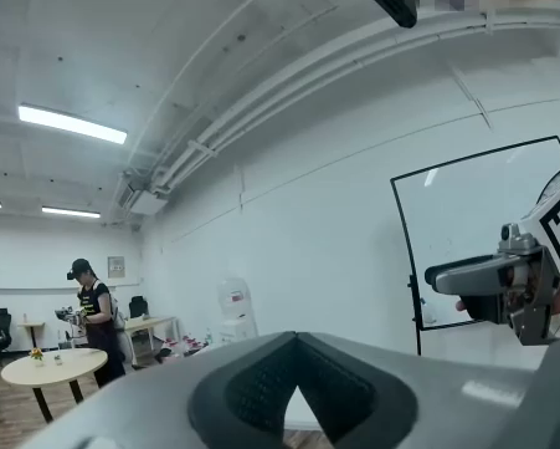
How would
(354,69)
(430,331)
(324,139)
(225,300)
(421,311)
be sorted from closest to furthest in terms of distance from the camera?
1. (421,311)
2. (430,331)
3. (354,69)
4. (324,139)
5. (225,300)

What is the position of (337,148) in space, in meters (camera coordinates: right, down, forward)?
(0.497, -0.678, 1.562)

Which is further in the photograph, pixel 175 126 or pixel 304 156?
pixel 175 126

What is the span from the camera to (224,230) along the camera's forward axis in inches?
92.05

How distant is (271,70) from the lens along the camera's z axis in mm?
1902

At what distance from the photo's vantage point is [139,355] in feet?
8.781

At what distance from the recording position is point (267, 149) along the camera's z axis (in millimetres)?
2056

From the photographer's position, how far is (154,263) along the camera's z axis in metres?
3.793

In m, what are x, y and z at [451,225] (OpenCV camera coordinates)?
(0.899, -0.009, 0.767)

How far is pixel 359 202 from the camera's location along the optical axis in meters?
1.396

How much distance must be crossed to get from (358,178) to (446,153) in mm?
703

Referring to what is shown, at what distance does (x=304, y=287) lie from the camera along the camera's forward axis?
1.589 m

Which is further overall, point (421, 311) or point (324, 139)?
point (324, 139)

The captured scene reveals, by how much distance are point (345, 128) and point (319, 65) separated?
0.730m

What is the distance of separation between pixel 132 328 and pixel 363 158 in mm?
3608

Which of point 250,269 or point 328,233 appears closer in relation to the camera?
point 328,233

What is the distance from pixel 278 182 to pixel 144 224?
14.649 ft

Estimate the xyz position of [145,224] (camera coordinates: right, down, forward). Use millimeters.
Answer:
(-3526, -45, 4398)

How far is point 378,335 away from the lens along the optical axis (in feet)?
3.838

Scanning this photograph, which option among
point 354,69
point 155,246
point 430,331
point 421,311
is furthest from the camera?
point 155,246

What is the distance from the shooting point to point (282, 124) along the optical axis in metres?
1.978

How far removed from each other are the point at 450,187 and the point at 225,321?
7.249ft

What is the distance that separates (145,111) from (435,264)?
11.130ft
